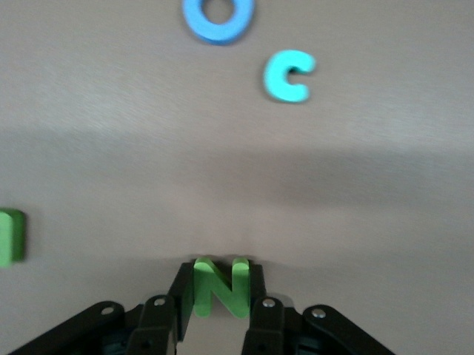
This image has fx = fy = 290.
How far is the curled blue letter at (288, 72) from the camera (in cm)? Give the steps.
Real span ≈ 2.5 cm
Opposite edges: (282, 101), (294, 50)
Apparent span = sqrt((294 - 282)^2 + (101 - 50)^2) = 52 px
Distance from the camera = focal length * real span / apparent span = 290 * 2.5 / 52 = 13.9 cm
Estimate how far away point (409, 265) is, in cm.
16.2
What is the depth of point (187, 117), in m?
0.152
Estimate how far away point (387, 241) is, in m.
0.160
